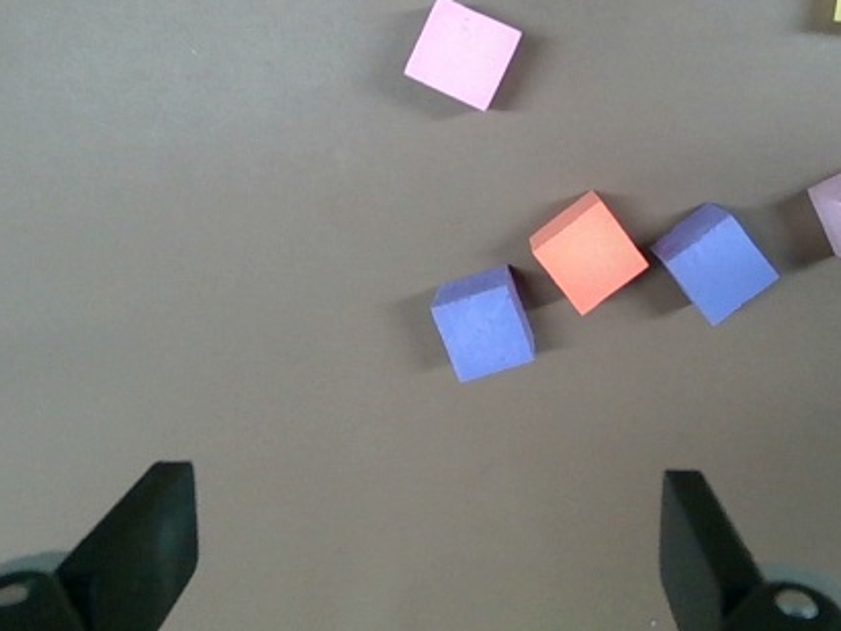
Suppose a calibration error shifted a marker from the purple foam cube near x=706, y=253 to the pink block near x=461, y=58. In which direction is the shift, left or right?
left
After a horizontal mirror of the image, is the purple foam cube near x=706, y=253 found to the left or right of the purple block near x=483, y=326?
left
